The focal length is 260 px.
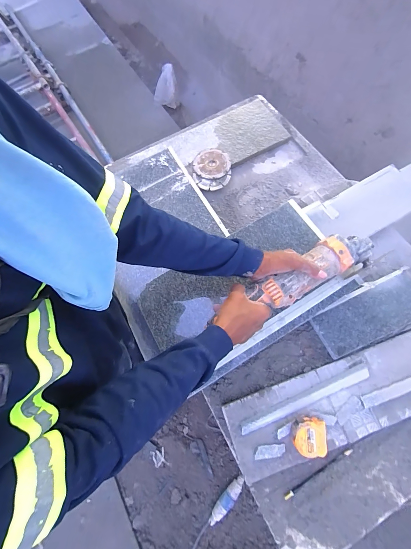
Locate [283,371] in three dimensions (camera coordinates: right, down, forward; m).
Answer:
(0.161, 0.197, 0.560)

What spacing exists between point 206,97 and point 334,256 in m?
2.06

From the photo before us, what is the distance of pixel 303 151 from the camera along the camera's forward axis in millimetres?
717

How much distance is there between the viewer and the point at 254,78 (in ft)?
4.75

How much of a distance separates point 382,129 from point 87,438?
1316mm

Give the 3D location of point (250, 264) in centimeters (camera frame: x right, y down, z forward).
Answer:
(8.1, -2.1, 47.0)

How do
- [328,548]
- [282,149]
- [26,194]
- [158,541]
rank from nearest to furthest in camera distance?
[26,194]
[328,548]
[282,149]
[158,541]

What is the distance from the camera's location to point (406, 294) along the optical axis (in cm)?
56.0

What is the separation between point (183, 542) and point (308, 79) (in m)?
2.01

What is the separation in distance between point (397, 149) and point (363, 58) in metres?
0.36

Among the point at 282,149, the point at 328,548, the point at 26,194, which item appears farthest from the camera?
the point at 282,149

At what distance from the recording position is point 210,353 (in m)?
0.39

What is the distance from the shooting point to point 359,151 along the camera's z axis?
111.6cm

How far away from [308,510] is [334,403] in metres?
0.18

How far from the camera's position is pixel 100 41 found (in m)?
2.00

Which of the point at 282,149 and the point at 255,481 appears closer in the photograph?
the point at 255,481

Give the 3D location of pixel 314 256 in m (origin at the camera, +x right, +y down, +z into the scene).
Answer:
(0.208, -0.037, 0.496)

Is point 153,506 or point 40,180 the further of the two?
point 153,506

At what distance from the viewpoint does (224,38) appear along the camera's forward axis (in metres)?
1.46

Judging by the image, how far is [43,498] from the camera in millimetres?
244

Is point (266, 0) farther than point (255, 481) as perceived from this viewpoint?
Yes

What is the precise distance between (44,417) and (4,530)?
7.6 centimetres

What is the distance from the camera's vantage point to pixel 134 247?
39.4 cm
